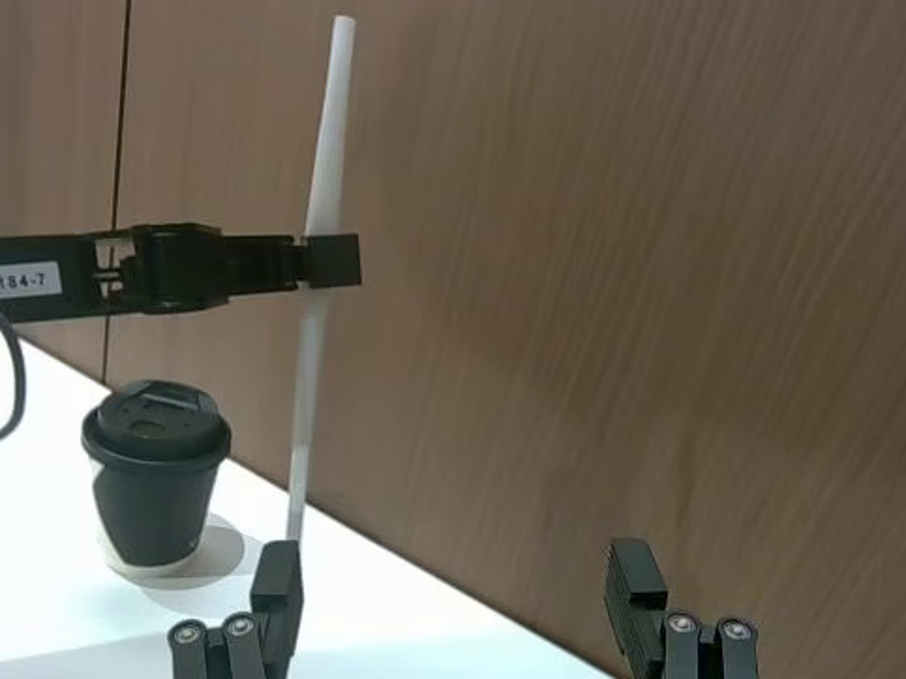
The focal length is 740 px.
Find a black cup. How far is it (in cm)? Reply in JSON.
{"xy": [156, 437], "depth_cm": 42.6}
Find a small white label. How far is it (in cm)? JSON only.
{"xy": [36, 278], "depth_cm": 21.1}
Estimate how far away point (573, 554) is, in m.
0.48
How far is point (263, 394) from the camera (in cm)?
59.1
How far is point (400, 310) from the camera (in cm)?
50.3
